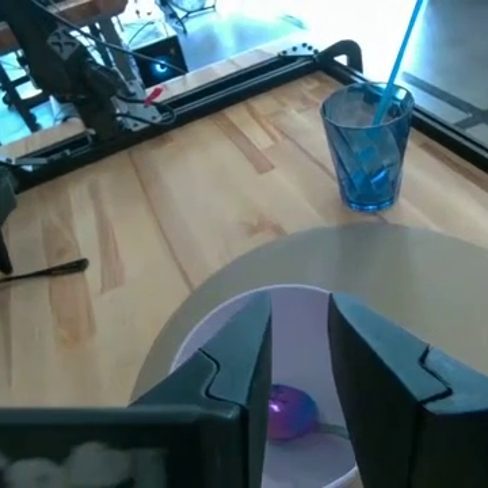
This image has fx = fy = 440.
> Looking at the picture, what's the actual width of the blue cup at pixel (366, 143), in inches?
2.9 in
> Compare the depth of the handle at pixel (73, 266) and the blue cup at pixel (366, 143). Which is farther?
the handle
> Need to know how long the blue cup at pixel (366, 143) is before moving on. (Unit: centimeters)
13.2 cm
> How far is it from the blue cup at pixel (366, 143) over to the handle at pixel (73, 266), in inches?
13.9 in
